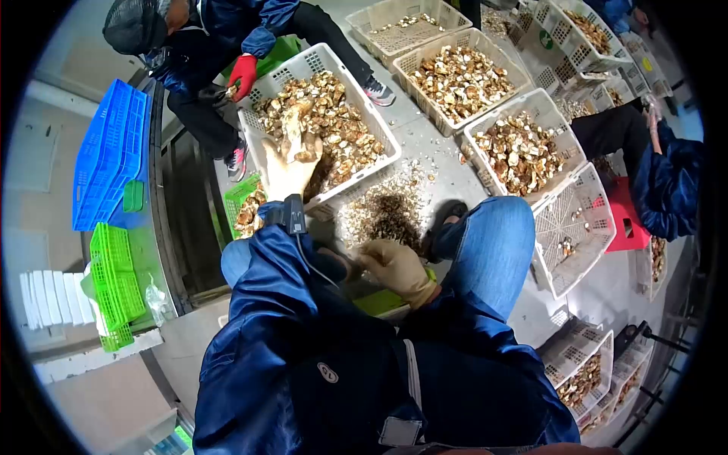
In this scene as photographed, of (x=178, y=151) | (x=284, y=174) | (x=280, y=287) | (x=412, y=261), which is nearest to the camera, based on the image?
(x=280, y=287)

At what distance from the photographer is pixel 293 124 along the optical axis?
399mm

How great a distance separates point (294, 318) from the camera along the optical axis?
0.982ft

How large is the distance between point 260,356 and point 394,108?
90.5 centimetres

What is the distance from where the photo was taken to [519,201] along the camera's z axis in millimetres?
325

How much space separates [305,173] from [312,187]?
0.165 m

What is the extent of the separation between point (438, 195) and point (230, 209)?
83.3cm

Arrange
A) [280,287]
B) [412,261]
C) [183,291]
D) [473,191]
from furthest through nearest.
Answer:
[473,191] > [183,291] > [412,261] > [280,287]

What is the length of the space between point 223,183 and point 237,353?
3.215 ft

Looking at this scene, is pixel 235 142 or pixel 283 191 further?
pixel 235 142

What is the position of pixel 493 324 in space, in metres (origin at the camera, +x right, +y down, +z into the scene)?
(0.221, 0.171, 0.306)

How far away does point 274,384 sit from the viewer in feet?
0.533

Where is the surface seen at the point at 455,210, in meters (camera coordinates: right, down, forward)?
(0.335, -0.031, 0.749)

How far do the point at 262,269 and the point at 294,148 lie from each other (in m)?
0.233

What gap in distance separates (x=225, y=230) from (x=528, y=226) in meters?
0.991

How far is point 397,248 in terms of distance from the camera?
38.8 centimetres

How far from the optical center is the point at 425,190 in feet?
2.696

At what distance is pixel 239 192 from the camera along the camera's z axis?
0.881 metres

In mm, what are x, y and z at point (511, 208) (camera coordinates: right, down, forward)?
(254, -19, 324)

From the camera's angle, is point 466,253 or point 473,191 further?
point 473,191

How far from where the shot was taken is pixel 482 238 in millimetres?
353

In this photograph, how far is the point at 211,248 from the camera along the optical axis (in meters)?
0.969

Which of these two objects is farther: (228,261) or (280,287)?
(228,261)
